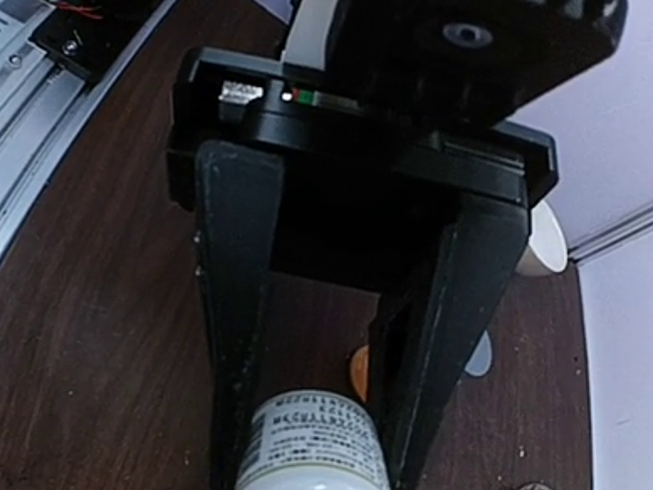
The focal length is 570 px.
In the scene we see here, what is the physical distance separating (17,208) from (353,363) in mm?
279

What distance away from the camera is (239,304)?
0.116 m

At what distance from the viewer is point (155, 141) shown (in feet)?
1.413

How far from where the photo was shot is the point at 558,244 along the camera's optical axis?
689mm

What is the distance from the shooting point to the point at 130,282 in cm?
36.6

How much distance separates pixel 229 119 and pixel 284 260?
0.144ft

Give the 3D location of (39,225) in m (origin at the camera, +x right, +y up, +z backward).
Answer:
(-0.186, 0.014, -0.339)

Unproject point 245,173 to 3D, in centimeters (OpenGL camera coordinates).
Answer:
(-1.7, 1.5, -12.1)

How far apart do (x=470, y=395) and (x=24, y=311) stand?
1.382ft

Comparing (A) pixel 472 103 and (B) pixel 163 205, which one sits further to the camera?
(B) pixel 163 205

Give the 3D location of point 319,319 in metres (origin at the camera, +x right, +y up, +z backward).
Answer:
(-0.005, -0.061, -0.460)

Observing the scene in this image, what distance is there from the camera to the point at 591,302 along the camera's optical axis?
839mm

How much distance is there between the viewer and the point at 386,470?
0.117 metres

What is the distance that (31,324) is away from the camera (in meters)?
0.309

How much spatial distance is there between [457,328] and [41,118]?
1.175ft

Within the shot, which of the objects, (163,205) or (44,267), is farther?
(163,205)

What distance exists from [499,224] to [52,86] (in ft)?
1.227

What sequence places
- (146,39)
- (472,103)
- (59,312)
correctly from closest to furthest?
(472,103), (59,312), (146,39)

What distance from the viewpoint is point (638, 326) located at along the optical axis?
0.747m

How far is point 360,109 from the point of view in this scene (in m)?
0.133

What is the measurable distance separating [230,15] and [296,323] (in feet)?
1.100

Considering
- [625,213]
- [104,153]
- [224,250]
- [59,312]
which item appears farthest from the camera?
[625,213]

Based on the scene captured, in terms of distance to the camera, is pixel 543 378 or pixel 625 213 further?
pixel 625 213
